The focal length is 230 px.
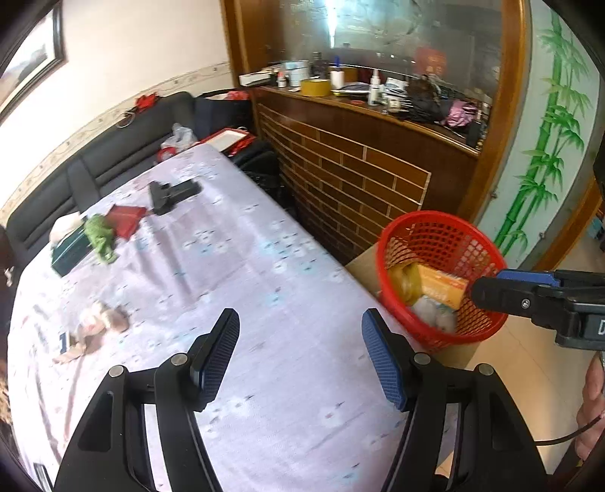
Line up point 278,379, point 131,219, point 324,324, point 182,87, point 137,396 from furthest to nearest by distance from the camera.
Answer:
1. point 182,87
2. point 131,219
3. point 324,324
4. point 278,379
5. point 137,396

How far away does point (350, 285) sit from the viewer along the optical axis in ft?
0.95

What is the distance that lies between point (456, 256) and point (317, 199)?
696mm

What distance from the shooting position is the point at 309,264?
312 millimetres

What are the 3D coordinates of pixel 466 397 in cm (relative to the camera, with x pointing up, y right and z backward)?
(-4.8, 5.5, -5.1)

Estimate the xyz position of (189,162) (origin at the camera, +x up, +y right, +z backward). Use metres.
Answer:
(0.244, -0.307, -0.552)

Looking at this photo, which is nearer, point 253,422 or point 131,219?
point 253,422

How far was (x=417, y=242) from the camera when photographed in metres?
0.35

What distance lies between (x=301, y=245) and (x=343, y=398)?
0.21 meters

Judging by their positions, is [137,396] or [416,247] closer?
[137,396]

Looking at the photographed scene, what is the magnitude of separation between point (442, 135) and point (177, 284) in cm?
59.7

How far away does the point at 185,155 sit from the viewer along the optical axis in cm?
59.1

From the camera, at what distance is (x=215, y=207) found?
16.39 inches

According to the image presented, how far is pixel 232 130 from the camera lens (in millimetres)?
1110

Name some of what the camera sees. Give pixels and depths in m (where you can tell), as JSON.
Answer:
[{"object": "brown brick-pattern wooden cabinet", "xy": [356, 178], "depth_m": 0.712}, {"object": "red square packet", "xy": [125, 220], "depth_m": 0.399}, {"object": "dark green box", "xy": [70, 250]}]

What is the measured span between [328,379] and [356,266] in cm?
29.2

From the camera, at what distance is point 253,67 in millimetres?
953

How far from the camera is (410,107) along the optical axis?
42.0cm
